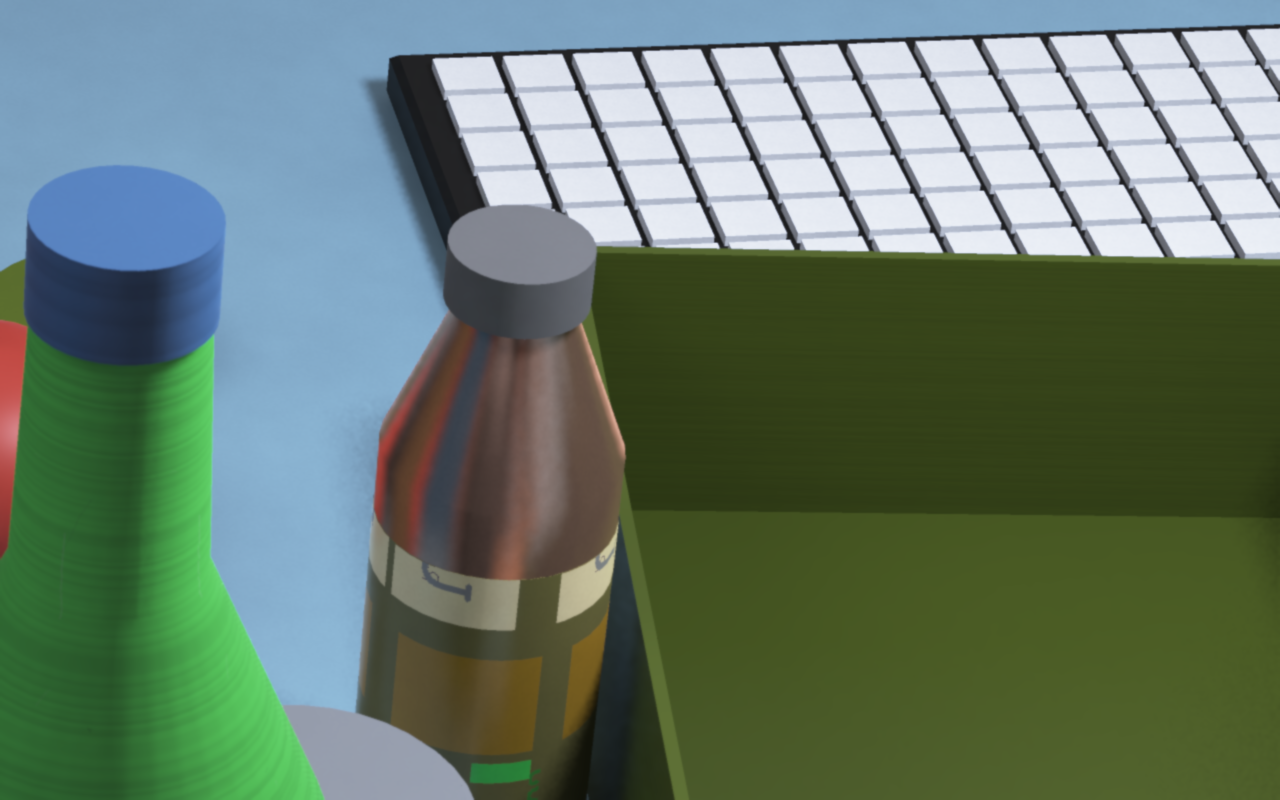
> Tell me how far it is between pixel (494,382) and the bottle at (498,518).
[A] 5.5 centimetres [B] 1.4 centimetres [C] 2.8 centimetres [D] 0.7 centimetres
C
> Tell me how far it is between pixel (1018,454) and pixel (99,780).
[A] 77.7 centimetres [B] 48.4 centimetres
B
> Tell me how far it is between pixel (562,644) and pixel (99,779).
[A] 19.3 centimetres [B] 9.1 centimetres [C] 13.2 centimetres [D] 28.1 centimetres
D
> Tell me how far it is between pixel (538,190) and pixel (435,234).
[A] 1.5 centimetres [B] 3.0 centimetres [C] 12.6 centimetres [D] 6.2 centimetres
B
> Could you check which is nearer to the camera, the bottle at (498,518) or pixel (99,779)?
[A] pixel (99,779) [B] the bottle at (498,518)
A
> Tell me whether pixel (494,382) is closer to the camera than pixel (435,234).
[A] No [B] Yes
B
